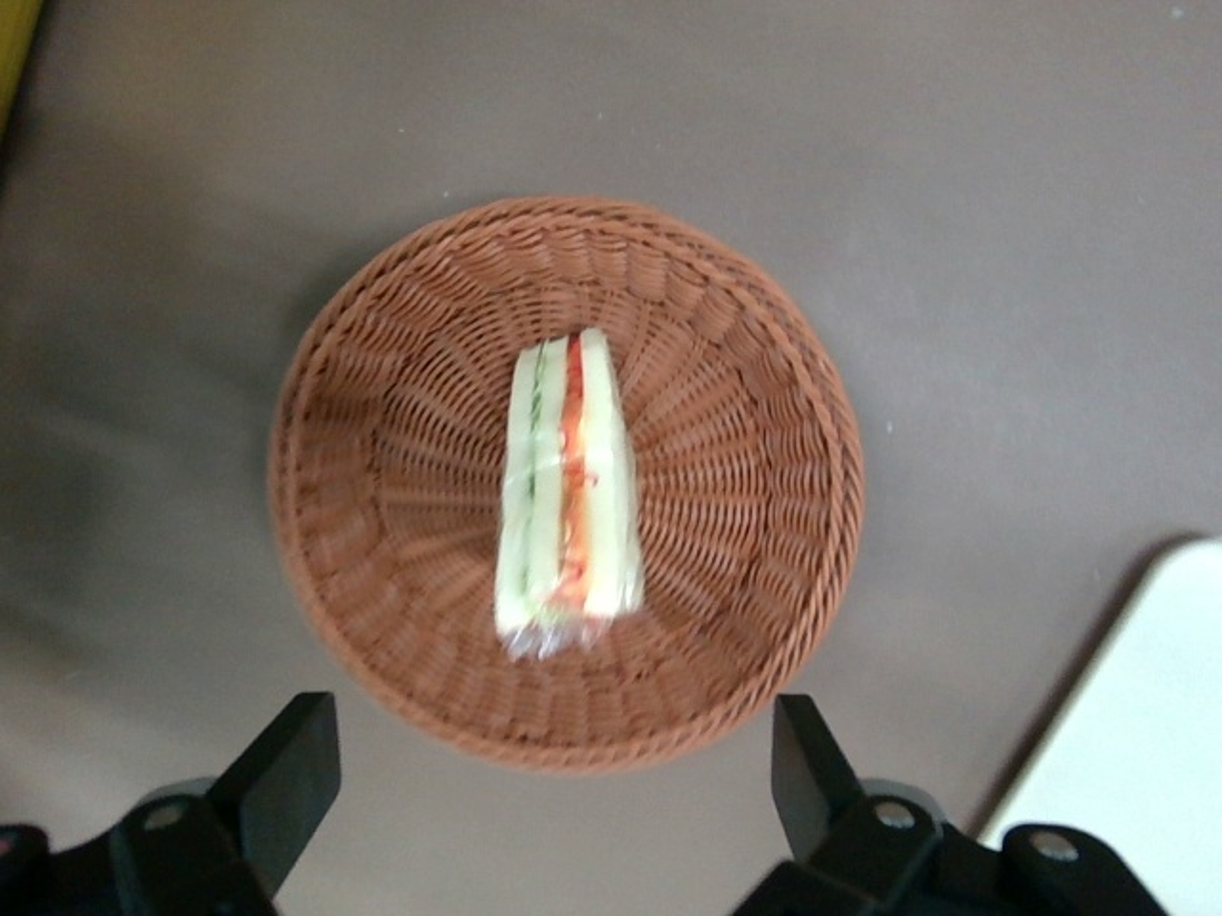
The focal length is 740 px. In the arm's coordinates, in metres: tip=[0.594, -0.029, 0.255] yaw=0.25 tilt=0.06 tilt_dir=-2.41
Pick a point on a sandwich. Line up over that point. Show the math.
Sandwich: at (564, 502)
Going straight down, the gripper lands at: (604, 524)
Offset right in the image ≈ -0.018 m
Offset up in the image ≈ 0.008 m
Image right, in the arm's axes = (cos(yaw), sin(yaw)) = (cos(0.25), sin(0.25)) = (0.969, 0.247)
Image up, in the arm's axes = (-sin(yaw), cos(yaw)) = (-0.247, 0.969)
Move = offset right × image right + offset up × image up = -0.018 × (0.969, 0.247) + 0.008 × (-0.247, 0.969) = (-0.019, 0.003) m
Target = tip + move = (0.594, -0.029) + (-0.019, 0.003) = (0.575, -0.026) m
Distance to move = √((-0.019)² + 0.003²) = 0.019 m
Lined up before the move (within 0.02 m)? 0.019 < 0.02, so yes
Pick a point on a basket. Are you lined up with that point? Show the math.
Basket: at (764, 628)
Going straight down, the gripper lands at: (604, 524)
Offset right in the image ≈ 0.078 m
Offset up in the image ≈ -0.076 m
Image right, in the arm's axes = (cos(yaw), sin(yaw)) = (cos(0.25), sin(0.25)) = (0.969, 0.247)
Image up, in the arm's axes = (-sin(yaw), cos(yaw)) = (-0.247, 0.969)
Move = offset right × image right + offset up × image up = 0.078 × (0.969, 0.247) + (-0.076) × (-0.247, 0.969) = (0.094, -0.054) m
Target = tip + move = (0.594, -0.029) + (0.094, -0.054) = (0.688, -0.083) m
Distance to move = √(0.094² + (-0.054)²) = 0.108 m
Lined up (within 0.02 m)? 0.108 ≥ 0.02, so no
